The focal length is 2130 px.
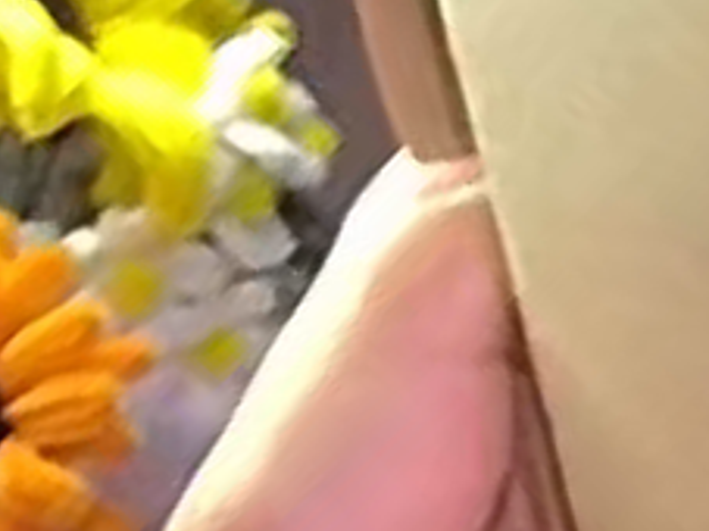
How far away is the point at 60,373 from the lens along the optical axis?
0.396 m

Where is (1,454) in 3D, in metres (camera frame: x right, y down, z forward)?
(-0.065, 0.035, 0.399)

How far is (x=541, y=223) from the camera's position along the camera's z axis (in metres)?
0.241

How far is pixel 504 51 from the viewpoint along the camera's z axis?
0.799 ft

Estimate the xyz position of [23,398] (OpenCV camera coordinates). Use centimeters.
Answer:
(-6.1, 2.4, 39.7)

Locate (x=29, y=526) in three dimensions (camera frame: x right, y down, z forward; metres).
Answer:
(-0.061, 0.049, 0.405)

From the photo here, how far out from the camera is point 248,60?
432mm

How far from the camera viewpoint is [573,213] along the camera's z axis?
0.775ft

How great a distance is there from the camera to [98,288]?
1.416 ft

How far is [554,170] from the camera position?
23.8 centimetres

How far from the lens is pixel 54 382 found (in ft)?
1.299

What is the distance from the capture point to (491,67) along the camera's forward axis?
0.245m
